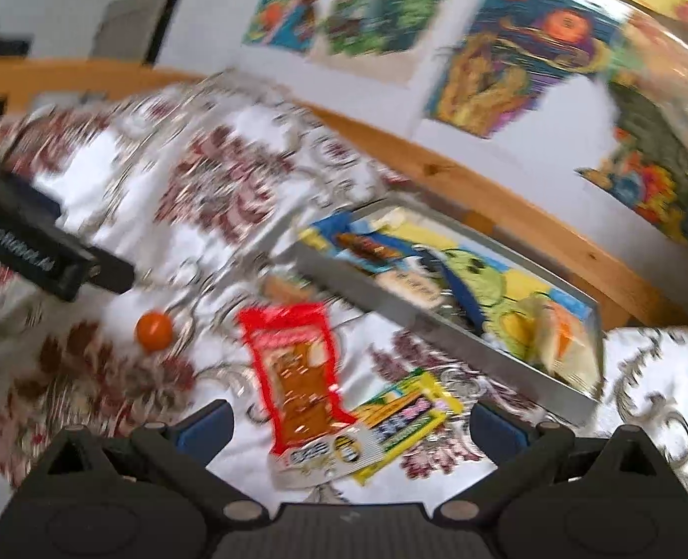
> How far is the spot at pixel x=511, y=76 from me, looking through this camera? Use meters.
0.529 m.
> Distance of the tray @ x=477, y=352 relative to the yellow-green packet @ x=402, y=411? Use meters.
0.091 m.
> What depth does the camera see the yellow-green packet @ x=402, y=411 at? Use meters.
0.281 m.
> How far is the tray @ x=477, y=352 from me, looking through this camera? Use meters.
0.316 m.
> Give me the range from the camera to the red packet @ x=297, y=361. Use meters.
0.304 m.
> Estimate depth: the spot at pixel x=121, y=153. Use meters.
0.408 m.
